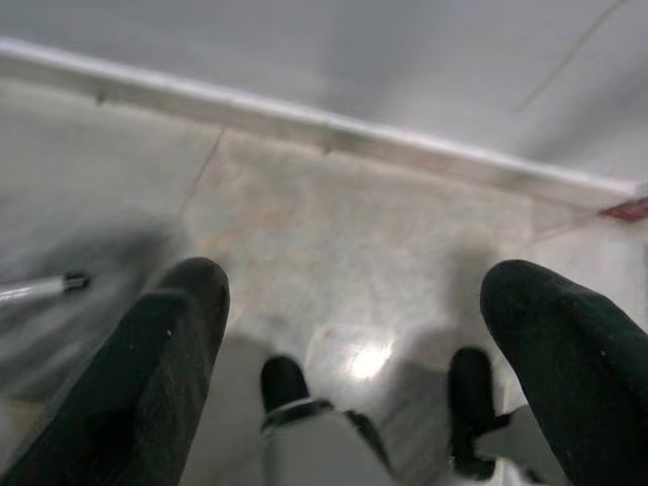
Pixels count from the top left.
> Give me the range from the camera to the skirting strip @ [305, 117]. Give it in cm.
~61.9 centimetres
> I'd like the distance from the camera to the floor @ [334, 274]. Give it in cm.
~67.8 centimetres
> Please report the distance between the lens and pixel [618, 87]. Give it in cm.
~44.1 centimetres
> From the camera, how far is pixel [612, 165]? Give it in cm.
~60.1 centimetres
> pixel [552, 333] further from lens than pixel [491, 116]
No
